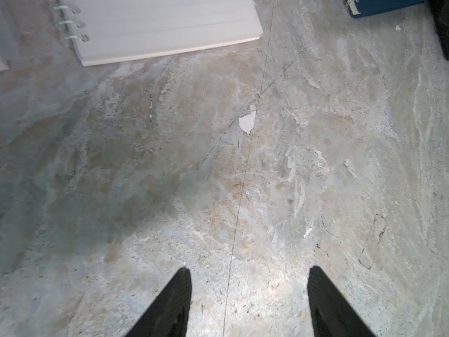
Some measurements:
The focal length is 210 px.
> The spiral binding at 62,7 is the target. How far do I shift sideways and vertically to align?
left: 136 mm, up: 112 mm
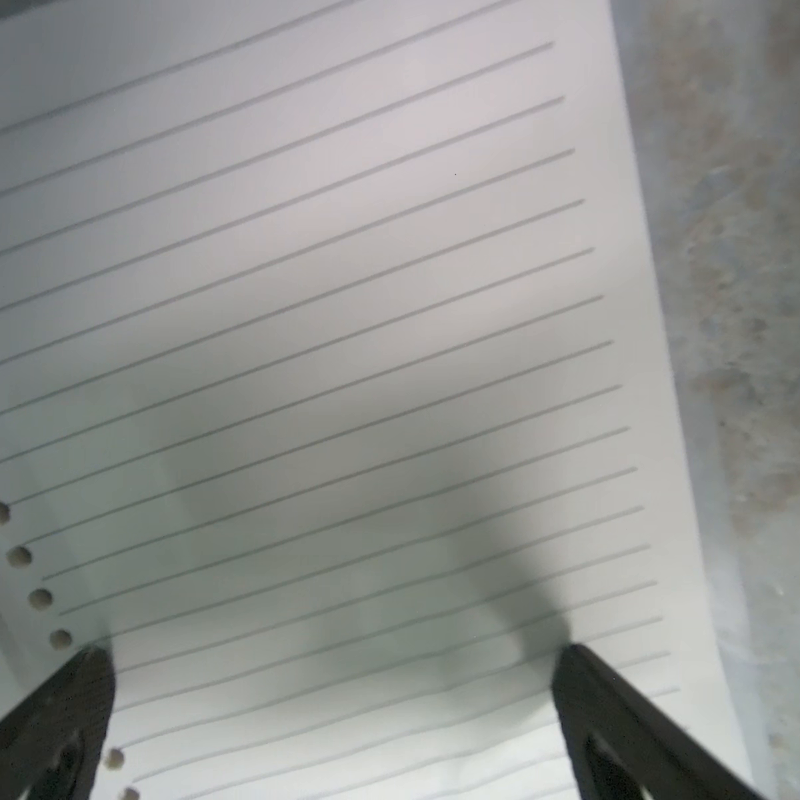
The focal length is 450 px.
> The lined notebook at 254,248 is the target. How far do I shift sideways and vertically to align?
left: 16 mm, up: 74 mm
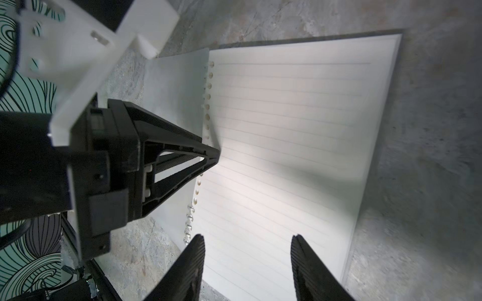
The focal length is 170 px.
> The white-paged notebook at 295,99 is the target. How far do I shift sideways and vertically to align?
right: 39 mm, up: 60 mm
